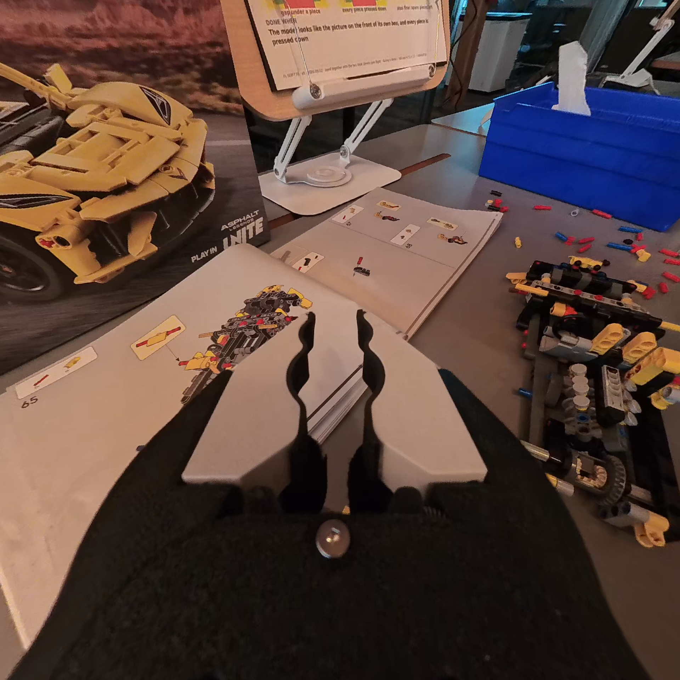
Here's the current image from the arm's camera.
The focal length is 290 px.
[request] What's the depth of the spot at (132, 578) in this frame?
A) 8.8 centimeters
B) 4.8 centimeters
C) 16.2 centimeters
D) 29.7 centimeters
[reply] B
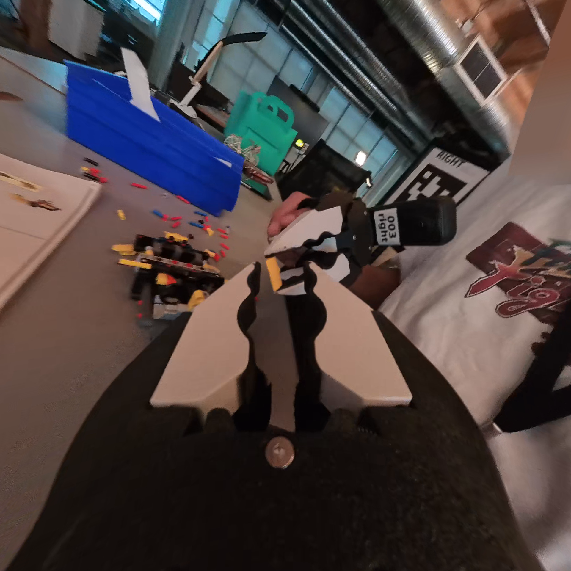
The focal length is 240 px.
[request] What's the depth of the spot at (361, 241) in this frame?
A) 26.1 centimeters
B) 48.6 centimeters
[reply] A
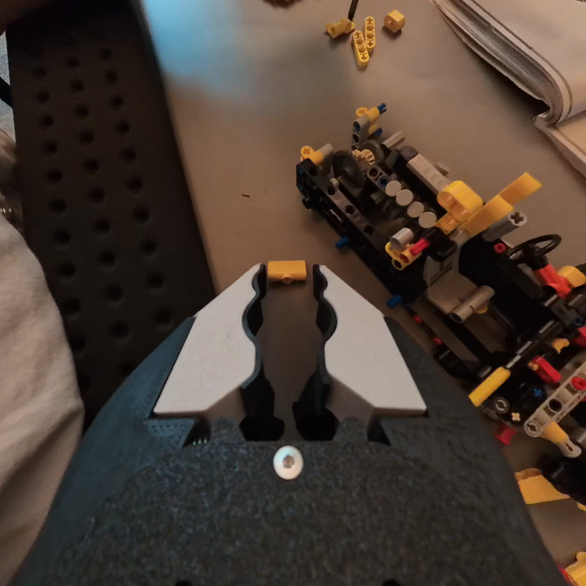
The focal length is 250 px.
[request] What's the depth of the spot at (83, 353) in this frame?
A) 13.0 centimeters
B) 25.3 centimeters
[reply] A
